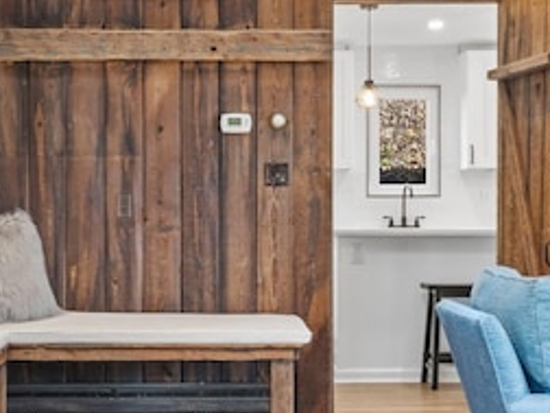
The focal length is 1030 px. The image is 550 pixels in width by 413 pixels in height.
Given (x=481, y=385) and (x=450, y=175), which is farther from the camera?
(x=450, y=175)

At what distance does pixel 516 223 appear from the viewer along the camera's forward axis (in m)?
4.82

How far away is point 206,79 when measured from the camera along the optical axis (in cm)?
480

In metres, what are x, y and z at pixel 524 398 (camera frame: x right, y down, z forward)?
(0.65, 0.50, 2.71)

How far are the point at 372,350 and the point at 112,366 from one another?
2.10 meters

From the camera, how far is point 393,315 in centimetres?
641

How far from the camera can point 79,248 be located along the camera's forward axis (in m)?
4.80

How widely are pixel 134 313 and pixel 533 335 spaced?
7.83 ft

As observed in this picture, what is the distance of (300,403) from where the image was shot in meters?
4.92

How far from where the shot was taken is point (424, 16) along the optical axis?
6539 mm

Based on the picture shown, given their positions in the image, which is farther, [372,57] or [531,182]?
[372,57]

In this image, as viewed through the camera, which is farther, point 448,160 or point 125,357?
point 448,160

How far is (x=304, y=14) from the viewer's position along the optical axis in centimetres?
482

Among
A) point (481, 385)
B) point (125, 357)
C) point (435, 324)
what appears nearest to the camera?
point (481, 385)

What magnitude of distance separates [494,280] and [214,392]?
2.08 metres

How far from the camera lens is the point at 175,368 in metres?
4.85

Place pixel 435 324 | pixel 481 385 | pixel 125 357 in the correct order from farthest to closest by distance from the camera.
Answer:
pixel 435 324 > pixel 125 357 > pixel 481 385

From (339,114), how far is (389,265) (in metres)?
1.19

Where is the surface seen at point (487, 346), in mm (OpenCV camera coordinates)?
(559, 368, 2726)

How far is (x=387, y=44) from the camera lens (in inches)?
288

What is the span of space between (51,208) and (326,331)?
142 centimetres

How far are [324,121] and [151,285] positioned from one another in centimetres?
112

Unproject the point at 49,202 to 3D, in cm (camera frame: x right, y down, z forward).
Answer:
(-106, -2, 478)
